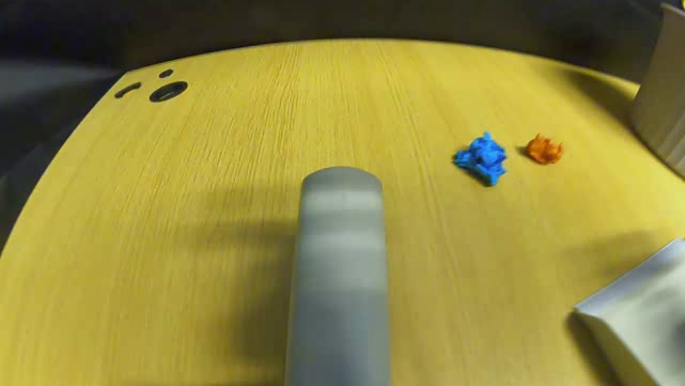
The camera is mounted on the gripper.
Prompt: the camera and the tabletop at (162, 274) less than 300 mm apart? Return JSON.
Response: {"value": true}

Prompt: Along the viewing direction, how far away is the surface at (229, 372) in mm? No need to be exact. Return JSON.
Response: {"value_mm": 166}

Prompt: What's the depth to the surface at (472, 205) in mm? No need to be exact. Return JSON.
Response: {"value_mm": 255}

